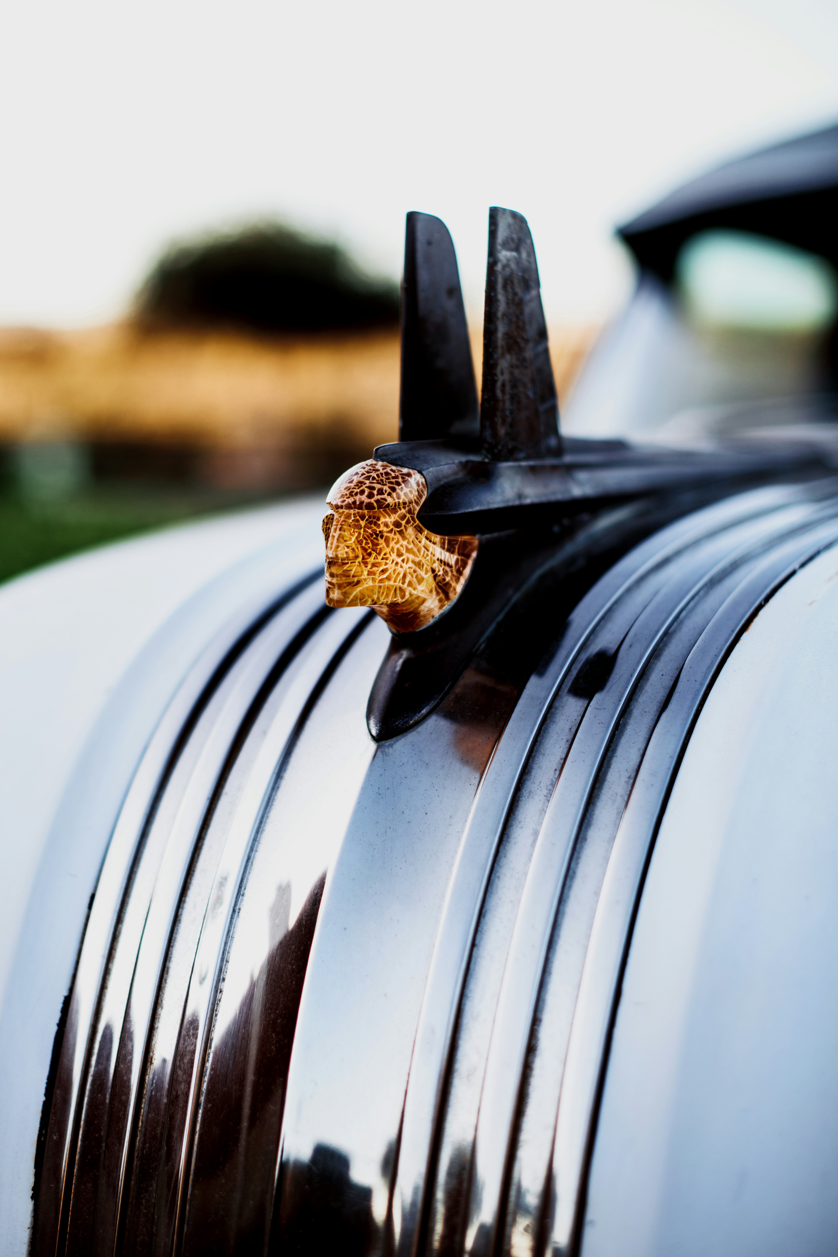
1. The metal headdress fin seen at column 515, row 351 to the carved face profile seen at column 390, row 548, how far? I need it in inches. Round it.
3
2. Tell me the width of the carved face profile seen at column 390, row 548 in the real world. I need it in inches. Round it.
2
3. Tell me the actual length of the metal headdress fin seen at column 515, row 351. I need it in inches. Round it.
3
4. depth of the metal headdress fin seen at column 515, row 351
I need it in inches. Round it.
17
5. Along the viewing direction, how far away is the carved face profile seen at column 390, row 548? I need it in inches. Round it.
15
